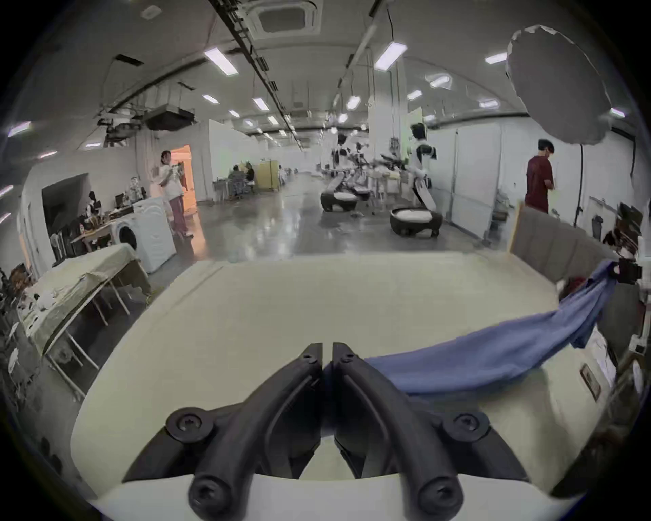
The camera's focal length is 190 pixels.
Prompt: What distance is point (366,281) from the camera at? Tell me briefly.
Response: Point (366,281) appears at a camera distance of 0.73 meters.

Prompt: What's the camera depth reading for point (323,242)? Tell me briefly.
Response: By my estimate, point (323,242) is 2.43 meters from the camera.

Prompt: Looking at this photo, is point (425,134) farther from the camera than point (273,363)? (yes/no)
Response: yes

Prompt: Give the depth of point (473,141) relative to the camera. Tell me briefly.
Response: Measured from the camera, point (473,141) is 2.00 meters away.

